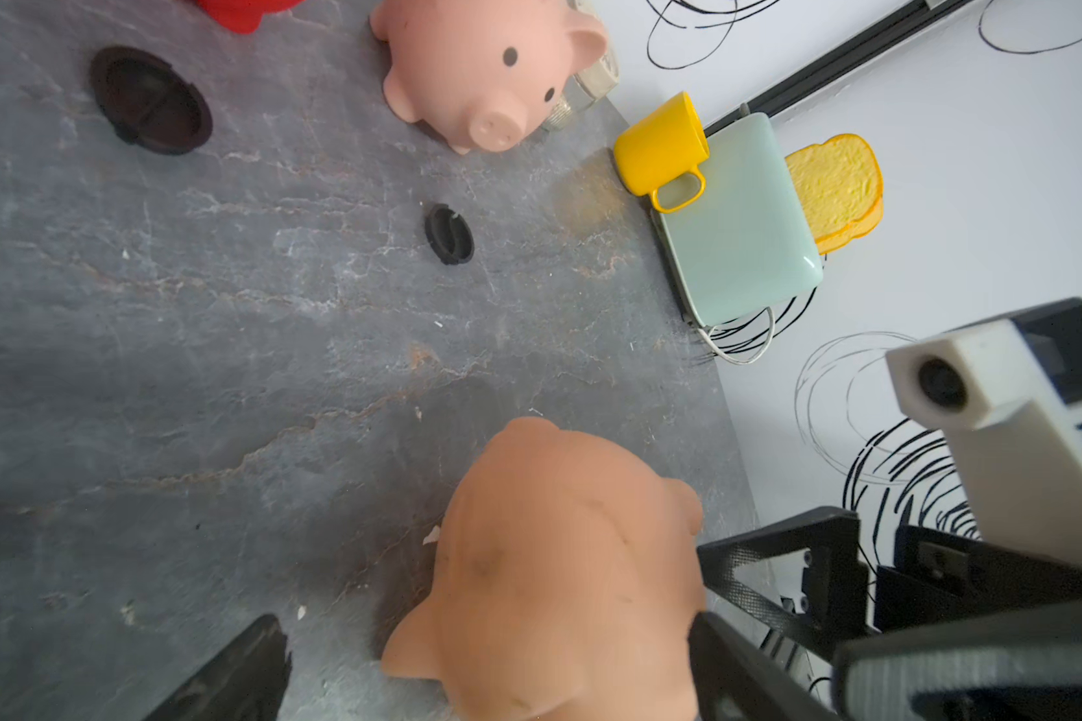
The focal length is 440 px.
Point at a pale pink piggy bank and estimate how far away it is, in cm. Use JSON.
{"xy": [492, 43], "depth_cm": 21.6}
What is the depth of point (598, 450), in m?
0.162
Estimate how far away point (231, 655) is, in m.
0.076
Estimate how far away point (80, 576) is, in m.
0.115
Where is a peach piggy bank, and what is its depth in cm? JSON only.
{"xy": [548, 630], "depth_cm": 12.6}
